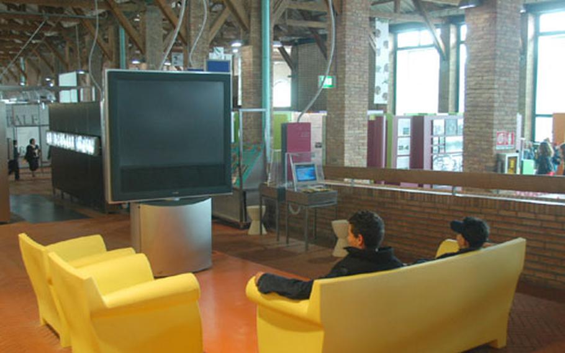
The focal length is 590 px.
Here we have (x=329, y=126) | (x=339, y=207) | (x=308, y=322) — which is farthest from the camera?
(x=329, y=126)

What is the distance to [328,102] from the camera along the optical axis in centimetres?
1279

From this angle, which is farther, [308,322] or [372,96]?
[372,96]

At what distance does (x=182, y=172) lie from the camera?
6352 mm

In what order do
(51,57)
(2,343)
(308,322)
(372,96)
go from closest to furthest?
(308,322) → (2,343) → (372,96) → (51,57)

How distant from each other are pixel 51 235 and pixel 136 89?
4.04 metres

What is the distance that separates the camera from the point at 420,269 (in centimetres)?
371

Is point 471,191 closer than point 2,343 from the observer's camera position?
No

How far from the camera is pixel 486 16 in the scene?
34.0ft

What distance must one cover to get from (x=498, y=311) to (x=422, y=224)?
2.75 meters

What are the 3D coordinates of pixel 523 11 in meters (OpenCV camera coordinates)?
(7.10, -4.86, 17.39)

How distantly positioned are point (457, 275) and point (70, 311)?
8.55ft

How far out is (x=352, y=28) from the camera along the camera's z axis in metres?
12.2

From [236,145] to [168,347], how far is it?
6.38 meters

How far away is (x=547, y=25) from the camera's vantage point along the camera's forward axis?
57.5 feet

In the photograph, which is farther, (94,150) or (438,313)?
(94,150)

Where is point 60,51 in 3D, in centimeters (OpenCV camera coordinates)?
(-1108, -621, 2944)

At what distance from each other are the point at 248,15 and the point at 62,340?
1012 cm

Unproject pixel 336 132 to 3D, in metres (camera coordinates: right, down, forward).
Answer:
(1.15, -0.95, 12.59)

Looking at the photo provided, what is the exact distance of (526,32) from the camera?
1756cm

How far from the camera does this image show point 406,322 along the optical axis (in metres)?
3.74

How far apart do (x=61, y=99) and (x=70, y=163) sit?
11251 millimetres

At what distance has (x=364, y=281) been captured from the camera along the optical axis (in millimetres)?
3471
